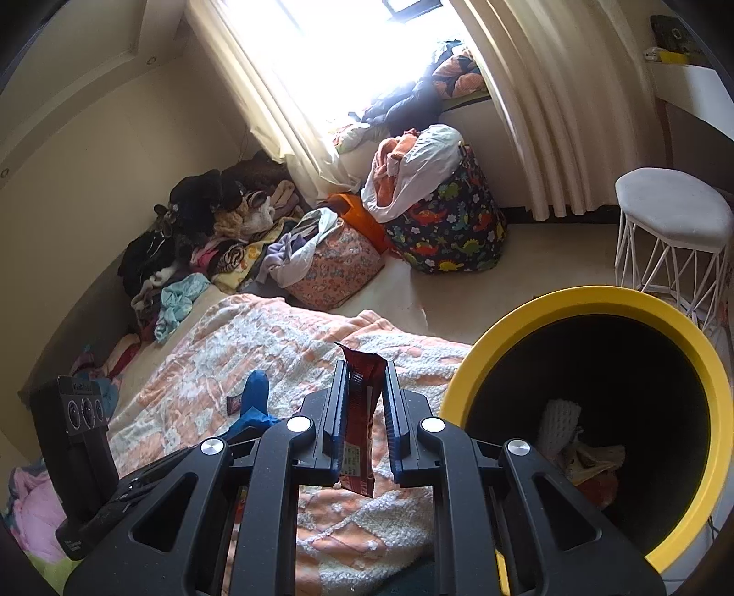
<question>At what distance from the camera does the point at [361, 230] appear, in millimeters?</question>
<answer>The depth is 1581 mm.</answer>
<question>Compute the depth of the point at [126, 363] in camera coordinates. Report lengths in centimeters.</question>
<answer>Roughly 130.5 cm from the viewpoint.</answer>
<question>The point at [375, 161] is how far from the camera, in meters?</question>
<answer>It's about 1.107 m away.</answer>
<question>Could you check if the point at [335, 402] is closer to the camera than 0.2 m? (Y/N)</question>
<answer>Y</answer>
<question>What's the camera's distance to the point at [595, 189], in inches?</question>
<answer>Maybe 30.9 in.</answer>
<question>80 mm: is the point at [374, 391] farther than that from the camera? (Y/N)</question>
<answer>Y</answer>
